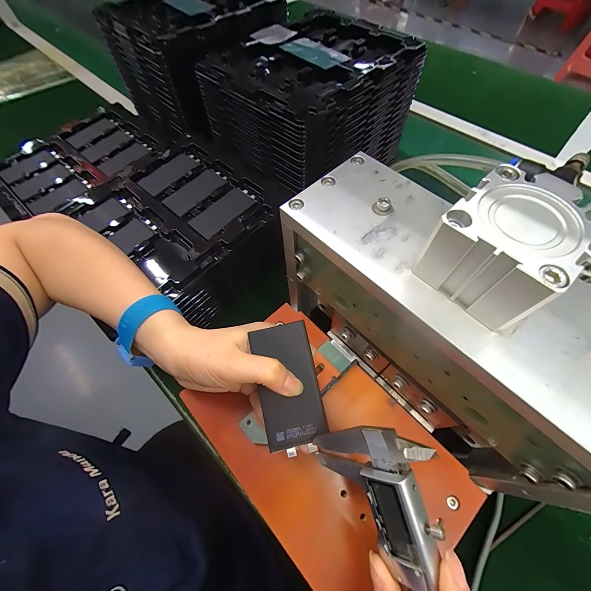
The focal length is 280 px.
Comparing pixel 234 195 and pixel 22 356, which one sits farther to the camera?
pixel 234 195

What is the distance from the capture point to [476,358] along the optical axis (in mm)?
135

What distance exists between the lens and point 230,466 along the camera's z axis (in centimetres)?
23.5

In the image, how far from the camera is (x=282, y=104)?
13.20 inches

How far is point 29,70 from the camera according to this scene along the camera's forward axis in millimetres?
810

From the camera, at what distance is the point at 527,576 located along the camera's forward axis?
0.887 ft

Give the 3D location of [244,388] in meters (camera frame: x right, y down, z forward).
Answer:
(-0.043, 0.080, 0.242)

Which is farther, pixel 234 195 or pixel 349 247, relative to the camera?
pixel 234 195

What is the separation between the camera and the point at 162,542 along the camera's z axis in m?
0.217

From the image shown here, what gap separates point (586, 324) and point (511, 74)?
848 mm

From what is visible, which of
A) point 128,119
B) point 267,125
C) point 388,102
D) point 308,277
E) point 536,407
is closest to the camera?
point 536,407

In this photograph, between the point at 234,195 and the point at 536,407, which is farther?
the point at 234,195

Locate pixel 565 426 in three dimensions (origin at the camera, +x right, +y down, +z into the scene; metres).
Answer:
(0.113, 0.055, 0.118)

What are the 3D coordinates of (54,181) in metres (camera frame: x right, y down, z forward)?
(-0.416, -0.197, 0.488)

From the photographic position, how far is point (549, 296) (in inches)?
4.23

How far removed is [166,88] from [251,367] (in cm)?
52.7

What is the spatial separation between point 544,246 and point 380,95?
1.274 ft

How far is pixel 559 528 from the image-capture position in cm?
28.9

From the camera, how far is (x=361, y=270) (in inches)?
6.30

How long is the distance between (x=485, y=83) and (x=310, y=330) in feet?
2.764

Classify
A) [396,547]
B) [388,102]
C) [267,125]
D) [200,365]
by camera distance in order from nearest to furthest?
[396,547] < [200,365] < [267,125] < [388,102]

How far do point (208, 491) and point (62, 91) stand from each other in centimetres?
103.6

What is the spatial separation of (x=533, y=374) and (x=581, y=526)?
1.044 feet
